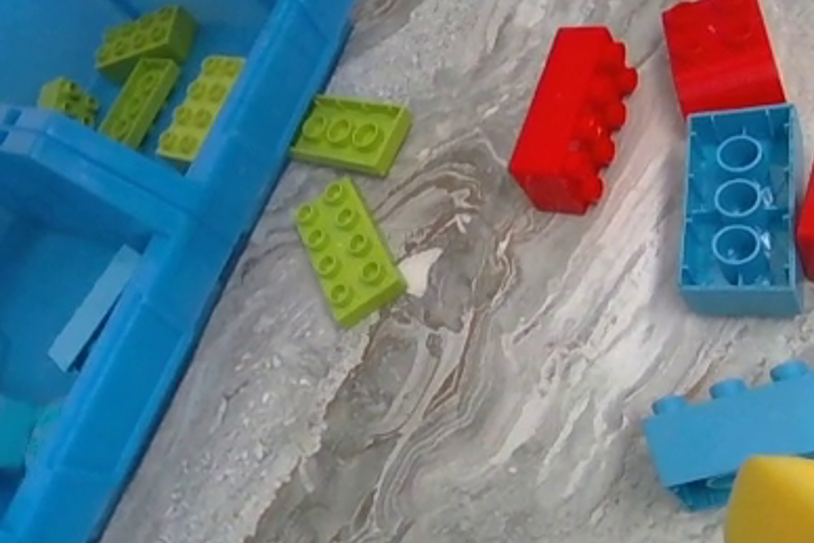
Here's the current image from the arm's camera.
For a robot that picked up the bin at pixel column 143, row 323, which way would it carry it to reach the square blue brick at pixel column 739, row 210, left or right in the frame?
right
In the image, should the square blue brick at pixel column 739, row 210 move up or down to reach the bin at pixel column 143, row 323?
down
